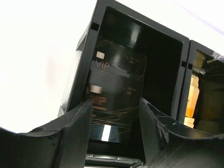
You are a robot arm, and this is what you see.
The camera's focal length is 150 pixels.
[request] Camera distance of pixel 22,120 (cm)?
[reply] 18 centimetres
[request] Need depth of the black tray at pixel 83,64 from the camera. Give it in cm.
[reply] 14 centimetres
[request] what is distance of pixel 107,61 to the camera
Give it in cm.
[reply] 21 centimetres
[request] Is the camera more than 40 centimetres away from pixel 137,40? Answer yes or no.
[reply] no
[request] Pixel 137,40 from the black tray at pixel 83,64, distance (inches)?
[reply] 4 inches
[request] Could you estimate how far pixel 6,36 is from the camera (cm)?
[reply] 18 centimetres
